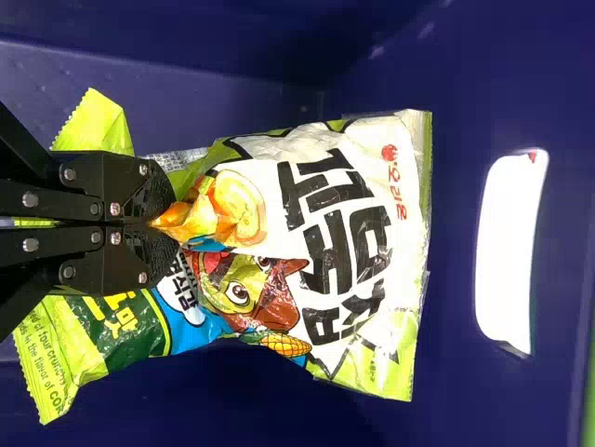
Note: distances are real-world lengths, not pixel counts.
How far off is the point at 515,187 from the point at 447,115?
6.9cm

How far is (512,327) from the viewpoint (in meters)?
0.188

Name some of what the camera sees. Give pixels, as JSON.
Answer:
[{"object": "green-and-white snack bag", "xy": [325, 233]}]

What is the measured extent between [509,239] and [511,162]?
0.041 metres

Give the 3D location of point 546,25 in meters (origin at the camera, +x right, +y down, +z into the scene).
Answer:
(0.118, -0.095, 0.176)

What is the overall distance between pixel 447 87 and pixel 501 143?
58 mm

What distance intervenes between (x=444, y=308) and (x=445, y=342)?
21 mm

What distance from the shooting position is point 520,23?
0.617ft

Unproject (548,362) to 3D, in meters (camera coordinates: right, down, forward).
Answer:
(0.116, 0.066, 0.170)

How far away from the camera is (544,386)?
0.564 feet

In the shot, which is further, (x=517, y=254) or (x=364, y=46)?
(x=364, y=46)

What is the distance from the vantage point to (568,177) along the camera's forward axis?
16.5 centimetres

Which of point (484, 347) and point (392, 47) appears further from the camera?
point (392, 47)

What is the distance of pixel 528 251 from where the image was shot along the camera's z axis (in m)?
0.181

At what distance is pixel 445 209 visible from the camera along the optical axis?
0.231 meters

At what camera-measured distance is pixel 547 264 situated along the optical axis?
0.565ft

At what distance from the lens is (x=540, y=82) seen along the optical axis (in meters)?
0.177
